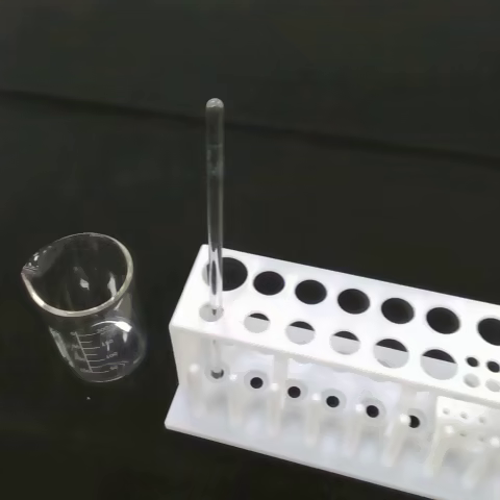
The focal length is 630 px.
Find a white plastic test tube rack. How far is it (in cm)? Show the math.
Pixel: (329, 385)
Opposite edges: (334, 472), (374, 280)
Span in pixels = √((374 - 334)² + (472 - 280)²) = 196 px
Real span ≈ 13.2 cm
Depth = focal length · real span / span in pixels = 630 · 13.2 / 196 = 42.4 cm
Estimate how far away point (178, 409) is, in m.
0.455
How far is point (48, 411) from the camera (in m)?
0.459
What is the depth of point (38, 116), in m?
0.670
